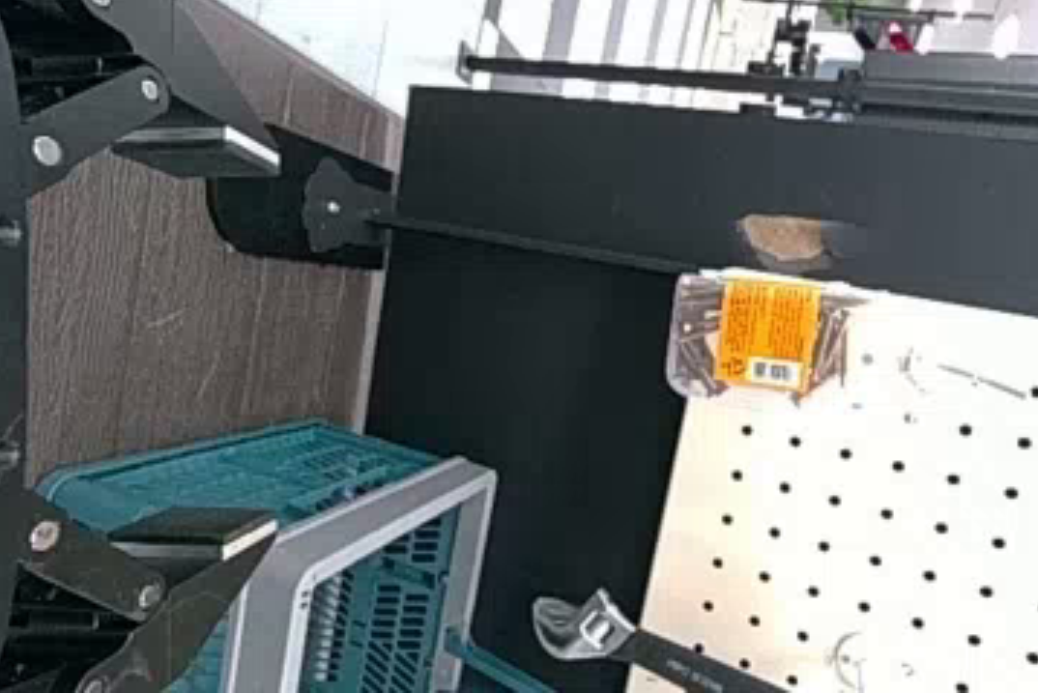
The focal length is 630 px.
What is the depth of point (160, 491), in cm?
31.5
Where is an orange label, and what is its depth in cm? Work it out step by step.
Pixel: (769, 320)
Opposite edges: (762, 384), (774, 283)
Size in the image = √((774 − 762)² + (384 − 283)²) = 102 px
True size ≈ 4.8 cm
Depth = focal length × true size ÷ size in the image = 630 × 4.8 ÷ 102 = 29.6 cm
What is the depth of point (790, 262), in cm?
40.9
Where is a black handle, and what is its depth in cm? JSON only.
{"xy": [653, 656], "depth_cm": 32.0}
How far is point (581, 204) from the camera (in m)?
0.457
